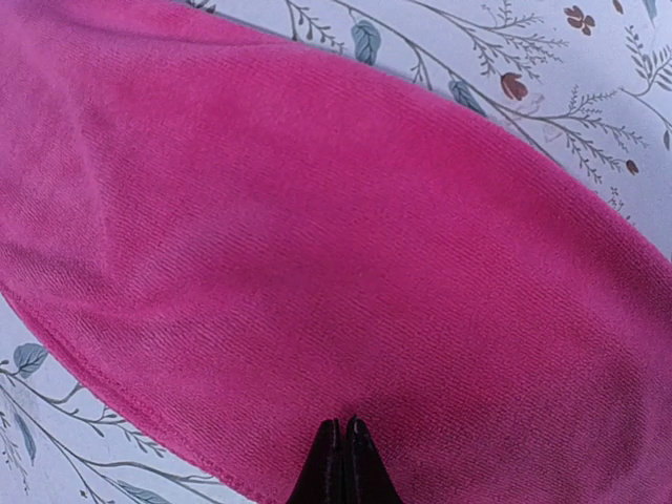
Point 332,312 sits 10.1 cm from the camera.
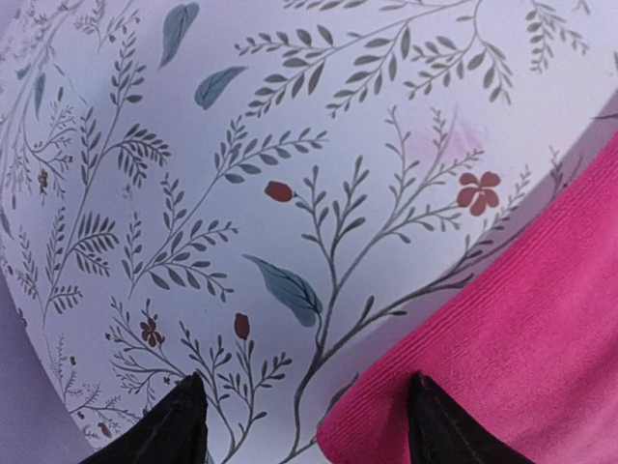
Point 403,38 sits 9.3 cm from the camera.
